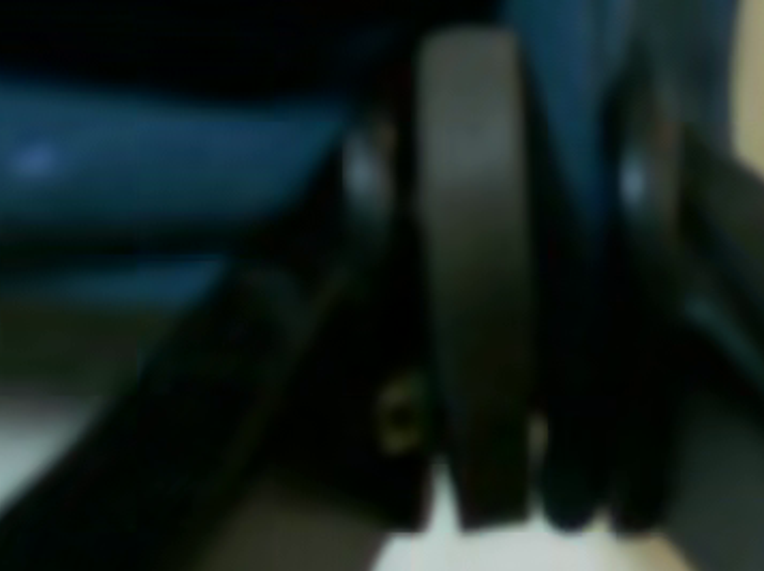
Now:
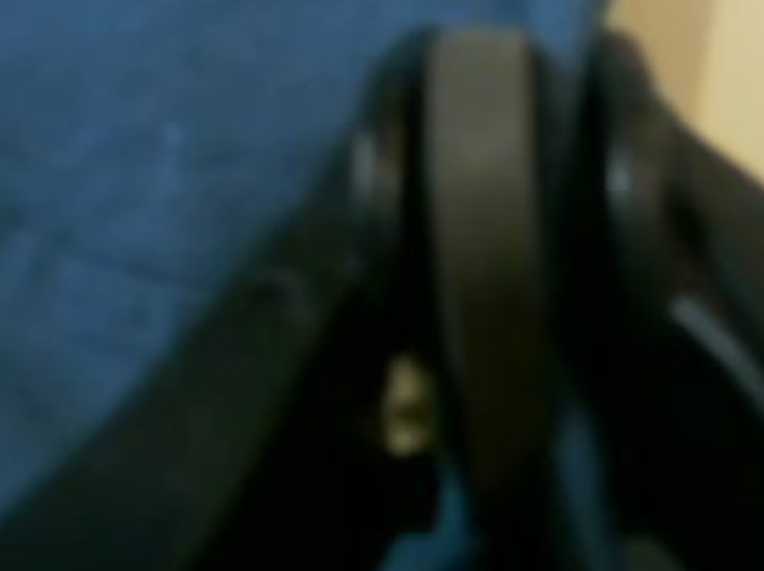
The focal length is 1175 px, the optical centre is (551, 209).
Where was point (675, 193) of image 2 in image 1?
on the gripper
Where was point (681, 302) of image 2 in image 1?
on the gripper
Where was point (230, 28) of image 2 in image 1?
out of view
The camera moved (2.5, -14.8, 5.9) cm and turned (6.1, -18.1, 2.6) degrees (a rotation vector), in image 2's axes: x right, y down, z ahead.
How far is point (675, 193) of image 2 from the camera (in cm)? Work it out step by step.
Match in image 1: it moves with the camera, so can't triangulate
Depth ≈ 9.4 cm
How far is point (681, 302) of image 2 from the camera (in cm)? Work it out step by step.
Match in image 1: it moves with the camera, so can't triangulate
Depth ≈ 8.8 cm
